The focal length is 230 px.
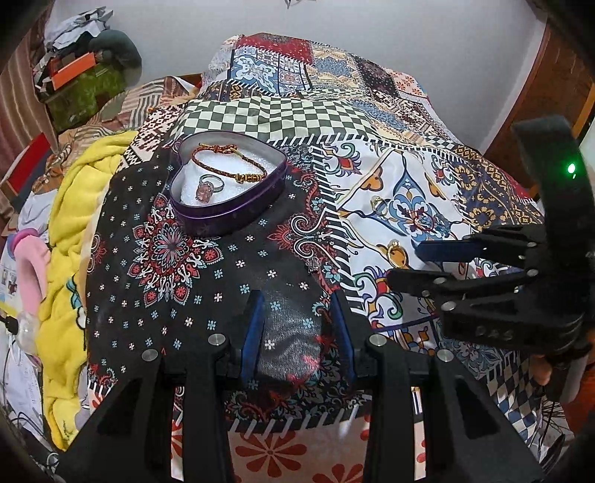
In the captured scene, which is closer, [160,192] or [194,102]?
[160,192]

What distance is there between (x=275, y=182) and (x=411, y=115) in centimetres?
59.6

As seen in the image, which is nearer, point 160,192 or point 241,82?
point 160,192

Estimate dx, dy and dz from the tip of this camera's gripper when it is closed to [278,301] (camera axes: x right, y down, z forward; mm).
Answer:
(-12, 4, 7)

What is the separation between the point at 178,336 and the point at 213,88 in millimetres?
460

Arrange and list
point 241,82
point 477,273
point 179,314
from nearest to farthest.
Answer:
point 179,314 < point 477,273 < point 241,82

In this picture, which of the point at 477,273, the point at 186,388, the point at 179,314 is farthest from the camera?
the point at 477,273

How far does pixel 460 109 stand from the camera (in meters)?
1.337

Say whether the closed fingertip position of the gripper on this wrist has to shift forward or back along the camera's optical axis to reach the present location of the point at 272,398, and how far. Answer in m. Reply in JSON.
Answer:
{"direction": "back", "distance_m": 0.027}

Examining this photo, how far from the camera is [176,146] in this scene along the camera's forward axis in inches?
7.94

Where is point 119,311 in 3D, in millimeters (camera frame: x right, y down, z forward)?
(-152, 61, 144)

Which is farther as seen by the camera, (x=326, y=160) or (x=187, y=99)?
(x=187, y=99)

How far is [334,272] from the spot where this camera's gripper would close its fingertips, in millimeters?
41

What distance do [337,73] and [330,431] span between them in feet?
2.441

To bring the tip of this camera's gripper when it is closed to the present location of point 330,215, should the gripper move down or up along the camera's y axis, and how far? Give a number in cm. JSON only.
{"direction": "up", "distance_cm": 5.5}

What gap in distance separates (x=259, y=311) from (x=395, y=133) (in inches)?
11.57

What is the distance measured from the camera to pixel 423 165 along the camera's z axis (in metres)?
0.239

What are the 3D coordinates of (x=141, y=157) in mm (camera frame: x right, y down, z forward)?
(-179, -94, 204)

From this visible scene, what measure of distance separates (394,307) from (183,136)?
26.1 cm

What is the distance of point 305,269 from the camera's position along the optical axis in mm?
157

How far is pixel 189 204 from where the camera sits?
14.7 centimetres

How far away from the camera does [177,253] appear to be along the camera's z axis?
16.5 centimetres

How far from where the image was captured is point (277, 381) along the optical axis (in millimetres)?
109

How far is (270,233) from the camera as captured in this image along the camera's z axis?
17.6cm

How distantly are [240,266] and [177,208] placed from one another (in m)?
0.060

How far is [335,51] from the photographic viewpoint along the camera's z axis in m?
0.574

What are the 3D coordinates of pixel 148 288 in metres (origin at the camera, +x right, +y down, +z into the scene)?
(-0.122, 0.040, 0.155)
